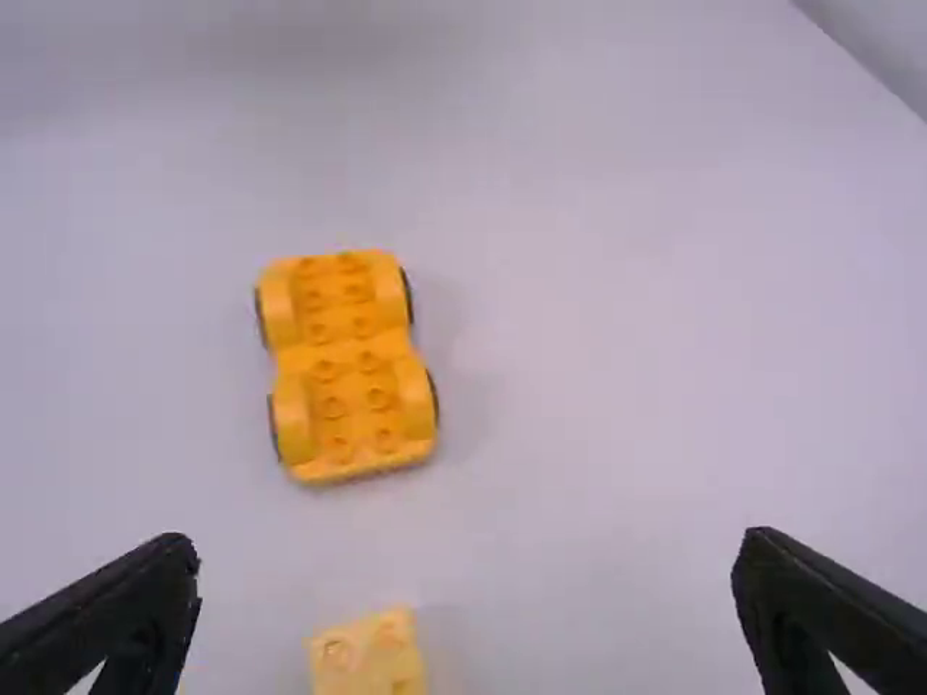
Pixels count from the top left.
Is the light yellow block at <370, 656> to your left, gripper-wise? Yep.
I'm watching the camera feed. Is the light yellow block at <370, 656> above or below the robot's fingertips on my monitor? The light yellow block at <370, 656> appears below the robot's fingertips in the camera image.
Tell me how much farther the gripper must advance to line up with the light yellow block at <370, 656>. The light yellow block at <370, 656>: 42 mm.
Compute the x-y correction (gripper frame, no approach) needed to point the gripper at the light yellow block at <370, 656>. The gripper should go 29 mm to the left and 82 mm down.
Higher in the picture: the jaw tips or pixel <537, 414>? In the picture, pixel <537, 414> appears higher than the jaw tips.
